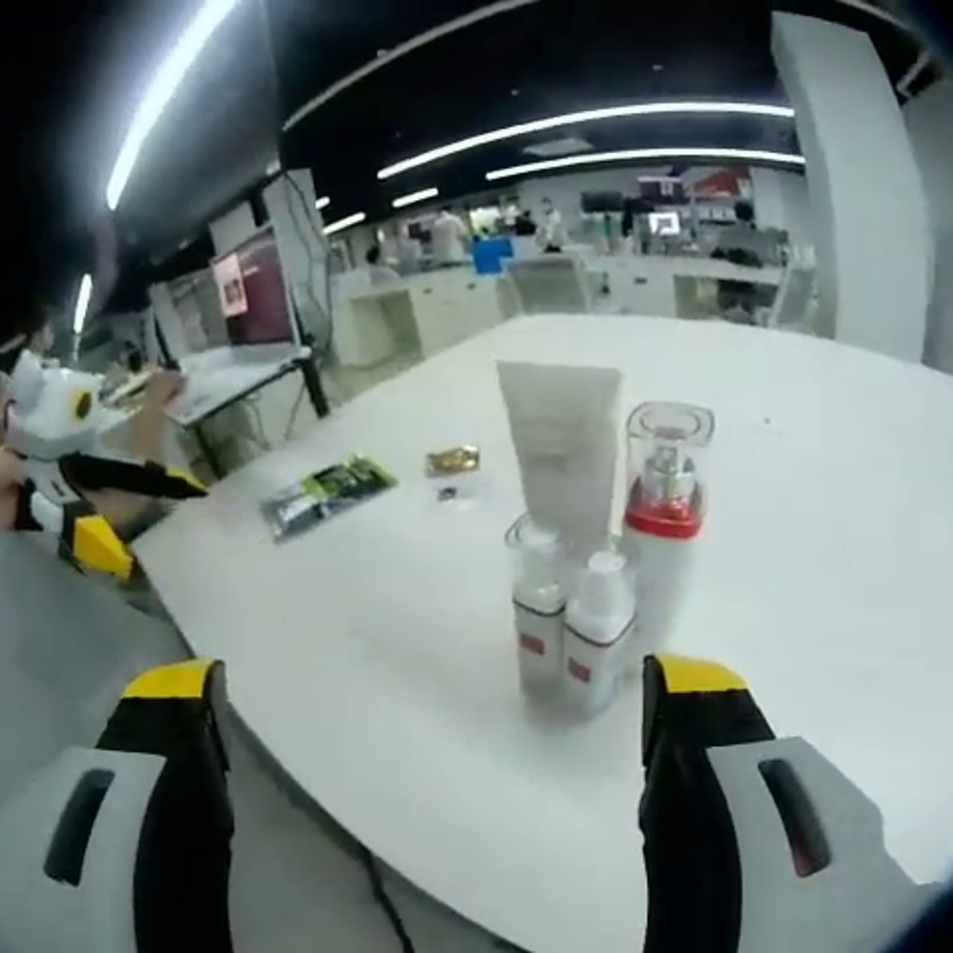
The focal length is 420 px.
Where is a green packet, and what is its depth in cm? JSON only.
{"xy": [346, 485], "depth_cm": 52.0}
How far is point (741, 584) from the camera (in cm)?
25.3
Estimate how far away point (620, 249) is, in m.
4.171
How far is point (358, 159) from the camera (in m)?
4.044
